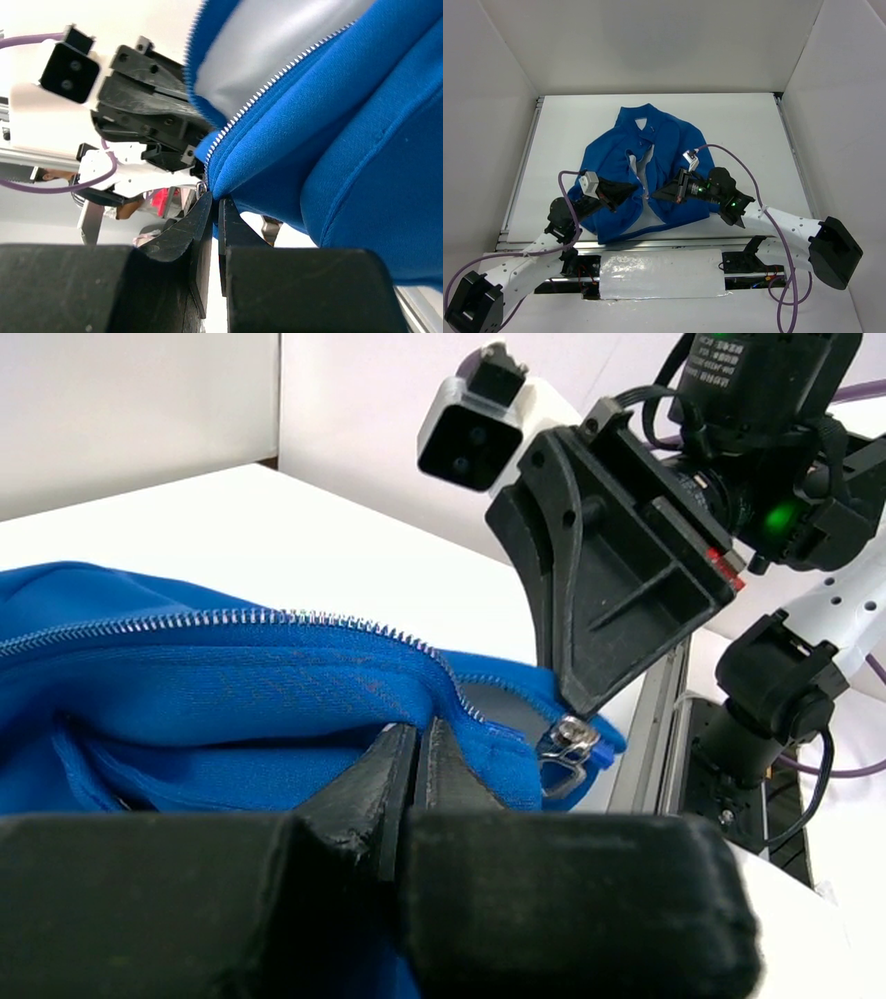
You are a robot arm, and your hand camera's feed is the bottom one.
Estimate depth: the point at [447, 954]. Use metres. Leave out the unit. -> 0.029
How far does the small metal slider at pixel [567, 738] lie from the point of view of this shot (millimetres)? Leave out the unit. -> 173
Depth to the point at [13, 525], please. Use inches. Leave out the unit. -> 23.5
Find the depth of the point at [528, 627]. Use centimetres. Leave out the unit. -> 67.3
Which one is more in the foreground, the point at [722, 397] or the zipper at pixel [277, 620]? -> zipper at pixel [277, 620]
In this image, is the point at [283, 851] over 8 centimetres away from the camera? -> No.
